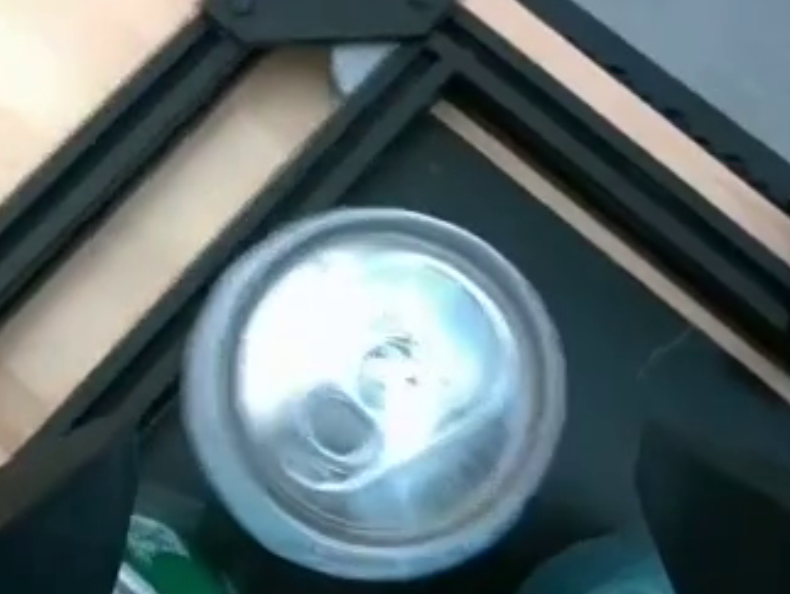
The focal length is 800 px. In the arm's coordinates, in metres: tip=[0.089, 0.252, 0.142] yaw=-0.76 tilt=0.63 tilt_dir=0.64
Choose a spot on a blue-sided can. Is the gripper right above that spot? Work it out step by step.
Blue-sided can: at (376, 389)
Spot straight below the gripper: (360, 465)
Error right in the image ~ 0.003 m
Error up in the image ~ 0.013 m
Image right, in the arm's axes = (cos(yaw), sin(yaw)) = (cos(-0.76), sin(-0.76)) = (0.725, -0.689)
Image up, in the arm's axes = (-sin(yaw), cos(yaw)) = (0.689, 0.725)
Move = error right * image right + error up * image up = 0.003 * (0.725, -0.689) + 0.013 * (0.689, 0.725) = (0.011, 0.007) m
Target = tip + move = (0.089, 0.252) + (0.011, 0.007) = (0.100, 0.259) m
Length of the move = sqrt(0.011**2 + 0.007**2) = 0.013 m
Lined up (within 0.02 m)? 0.013 < 0.02, so yes
